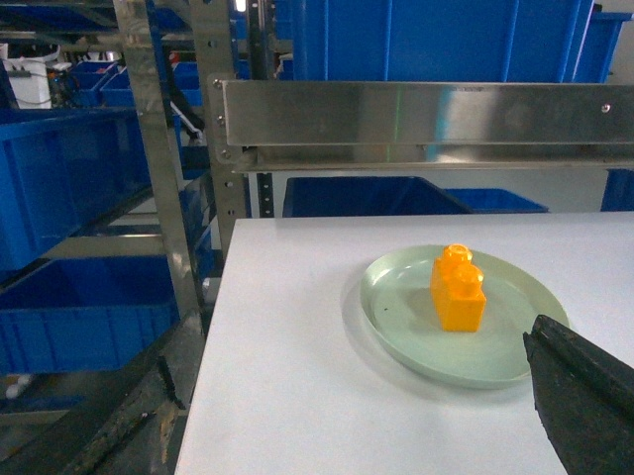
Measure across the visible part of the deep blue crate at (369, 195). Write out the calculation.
Actual size ≈ 37.1 cm
Endpoints: (285, 197), (447, 194)
Apparent size = sqrt((447 - 285)^2 + (197 - 194)^2) = 162 px
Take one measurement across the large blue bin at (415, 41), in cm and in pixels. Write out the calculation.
Actual size ≈ 31.9 cm
Endpoints: (293, 41), (582, 41)
Apparent size = 582 - 293 = 289 px
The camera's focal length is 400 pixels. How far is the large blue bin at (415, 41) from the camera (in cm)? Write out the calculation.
Distance = focal length * actual size / apparent size = 400 * 31.9 / 289 = 44.2 cm
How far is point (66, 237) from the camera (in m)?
0.59
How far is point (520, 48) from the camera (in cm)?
44.0
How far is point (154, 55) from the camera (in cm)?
50.5
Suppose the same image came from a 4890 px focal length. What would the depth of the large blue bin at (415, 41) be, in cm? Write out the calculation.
Distance = focal length * actual size / apparent size = 4890 * 31.9 / 289 = 539.8 cm
